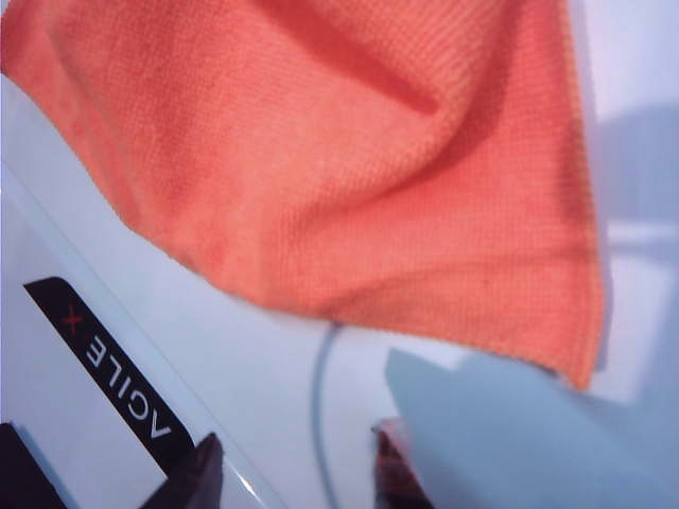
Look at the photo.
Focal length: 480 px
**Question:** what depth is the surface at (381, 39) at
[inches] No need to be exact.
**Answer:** The depth is 5 in.

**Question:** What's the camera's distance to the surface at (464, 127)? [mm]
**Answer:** Roughly 121 mm.

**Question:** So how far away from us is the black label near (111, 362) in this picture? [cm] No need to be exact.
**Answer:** Around 22 cm.

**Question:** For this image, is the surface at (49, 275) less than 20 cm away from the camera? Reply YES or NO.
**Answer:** NO

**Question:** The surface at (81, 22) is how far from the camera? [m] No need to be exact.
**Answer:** Approximately 0.15 m.

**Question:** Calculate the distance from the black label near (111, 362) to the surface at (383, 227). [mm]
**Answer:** Just about 156 mm.

